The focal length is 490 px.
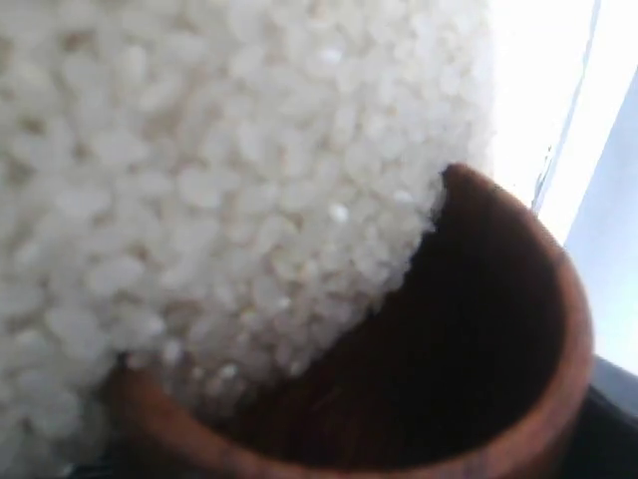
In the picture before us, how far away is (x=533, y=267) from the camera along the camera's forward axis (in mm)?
88

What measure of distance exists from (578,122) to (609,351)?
23.3cm

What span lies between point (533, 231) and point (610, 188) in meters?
0.338

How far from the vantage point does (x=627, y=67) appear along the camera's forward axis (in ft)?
0.831

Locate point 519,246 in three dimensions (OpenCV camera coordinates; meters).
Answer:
(0.037, 0.005, 0.091)

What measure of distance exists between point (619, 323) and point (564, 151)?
0.677ft

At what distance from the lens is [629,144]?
1.180ft

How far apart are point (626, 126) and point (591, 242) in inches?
3.59

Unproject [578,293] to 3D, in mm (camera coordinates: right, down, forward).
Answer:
(41, 12, 79)

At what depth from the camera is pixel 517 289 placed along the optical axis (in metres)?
0.092

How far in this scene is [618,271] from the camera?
14.81 inches

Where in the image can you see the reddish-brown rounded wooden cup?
(570, 340)

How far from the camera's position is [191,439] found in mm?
57

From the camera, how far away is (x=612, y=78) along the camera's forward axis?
24.6 cm

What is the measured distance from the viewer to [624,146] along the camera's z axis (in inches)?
14.23
